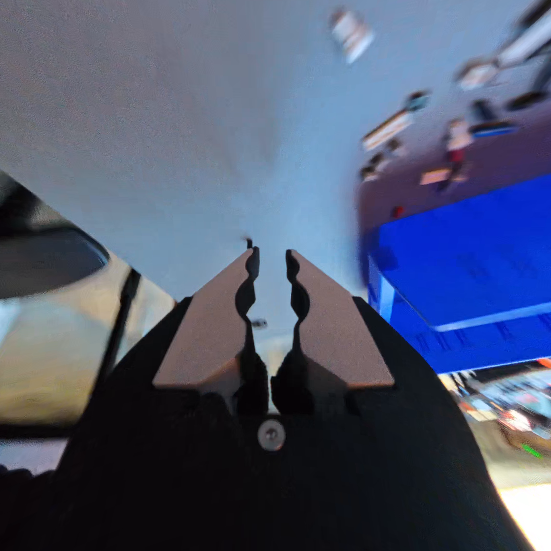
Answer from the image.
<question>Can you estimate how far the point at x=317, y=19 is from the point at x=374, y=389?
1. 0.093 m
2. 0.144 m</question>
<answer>2.</answer>
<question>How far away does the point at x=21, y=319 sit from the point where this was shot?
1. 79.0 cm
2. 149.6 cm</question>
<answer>2.</answer>
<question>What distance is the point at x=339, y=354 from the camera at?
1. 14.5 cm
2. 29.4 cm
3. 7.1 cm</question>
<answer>3.</answer>
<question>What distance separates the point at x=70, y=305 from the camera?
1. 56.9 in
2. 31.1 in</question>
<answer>1.</answer>
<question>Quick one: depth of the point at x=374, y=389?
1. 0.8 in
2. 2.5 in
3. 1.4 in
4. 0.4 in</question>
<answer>2.</answer>
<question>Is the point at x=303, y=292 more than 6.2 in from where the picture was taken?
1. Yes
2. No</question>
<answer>2.</answer>
